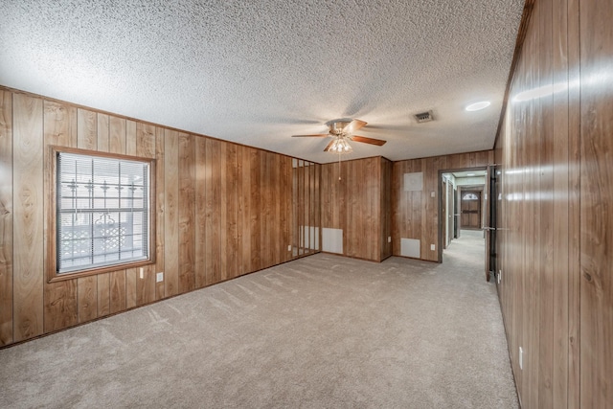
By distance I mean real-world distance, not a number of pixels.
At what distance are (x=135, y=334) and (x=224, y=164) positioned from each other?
251cm

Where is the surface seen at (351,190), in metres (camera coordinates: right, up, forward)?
(1.07, 0.34, 5.60)

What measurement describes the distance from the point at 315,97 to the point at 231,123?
4.27ft

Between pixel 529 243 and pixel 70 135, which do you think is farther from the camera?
pixel 70 135

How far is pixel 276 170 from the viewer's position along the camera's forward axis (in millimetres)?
4820

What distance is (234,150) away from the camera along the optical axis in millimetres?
4043

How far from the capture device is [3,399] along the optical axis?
5.26 feet

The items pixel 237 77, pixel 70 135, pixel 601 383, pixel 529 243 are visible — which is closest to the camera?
pixel 601 383

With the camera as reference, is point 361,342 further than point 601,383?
Yes

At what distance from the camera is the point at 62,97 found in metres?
2.36

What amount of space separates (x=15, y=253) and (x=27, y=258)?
0.29ft

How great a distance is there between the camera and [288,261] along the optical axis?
512 centimetres

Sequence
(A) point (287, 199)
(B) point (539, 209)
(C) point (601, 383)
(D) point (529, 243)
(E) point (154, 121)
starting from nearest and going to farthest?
1. (C) point (601, 383)
2. (B) point (539, 209)
3. (D) point (529, 243)
4. (E) point (154, 121)
5. (A) point (287, 199)

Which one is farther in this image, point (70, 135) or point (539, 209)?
point (70, 135)

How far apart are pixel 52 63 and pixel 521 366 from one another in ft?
12.8

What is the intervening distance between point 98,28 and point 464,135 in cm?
415

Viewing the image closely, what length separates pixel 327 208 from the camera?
19.7 ft

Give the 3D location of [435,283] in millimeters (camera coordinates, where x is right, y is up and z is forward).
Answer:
(2071, -1263, 3828)

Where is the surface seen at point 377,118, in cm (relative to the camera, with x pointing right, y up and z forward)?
(84, 102, 282)

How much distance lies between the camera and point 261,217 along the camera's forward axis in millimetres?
4562

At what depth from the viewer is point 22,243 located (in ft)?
7.36

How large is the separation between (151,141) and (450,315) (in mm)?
4245

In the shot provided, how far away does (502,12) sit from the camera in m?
1.31
